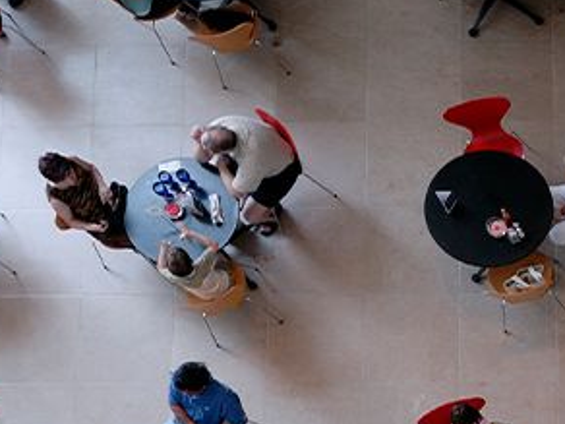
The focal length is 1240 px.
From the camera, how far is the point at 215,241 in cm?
837

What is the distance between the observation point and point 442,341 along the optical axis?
888 centimetres

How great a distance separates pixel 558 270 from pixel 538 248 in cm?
21

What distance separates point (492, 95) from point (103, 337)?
11.4 ft

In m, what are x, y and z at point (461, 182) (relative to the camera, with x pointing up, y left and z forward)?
(0.20, -1.21, 8.36)

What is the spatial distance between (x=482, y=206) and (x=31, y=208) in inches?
138

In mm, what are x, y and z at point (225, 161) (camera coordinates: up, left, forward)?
(339, 384, 8352)

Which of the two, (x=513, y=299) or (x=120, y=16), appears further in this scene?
(x=120, y=16)

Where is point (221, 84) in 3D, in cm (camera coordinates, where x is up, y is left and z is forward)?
(101, 48, 977)

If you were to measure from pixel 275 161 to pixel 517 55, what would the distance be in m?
2.36

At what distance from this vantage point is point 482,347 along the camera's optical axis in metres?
8.83

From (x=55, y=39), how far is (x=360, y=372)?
3695mm

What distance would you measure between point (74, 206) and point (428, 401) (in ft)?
9.27

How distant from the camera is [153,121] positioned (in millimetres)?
9700

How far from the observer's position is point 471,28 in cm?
965

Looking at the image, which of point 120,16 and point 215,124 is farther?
point 120,16

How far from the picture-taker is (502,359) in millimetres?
8780

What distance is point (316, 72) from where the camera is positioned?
9.72m

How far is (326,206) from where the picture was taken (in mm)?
9346

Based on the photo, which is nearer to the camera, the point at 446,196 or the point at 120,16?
the point at 446,196

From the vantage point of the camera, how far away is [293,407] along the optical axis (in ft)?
29.1
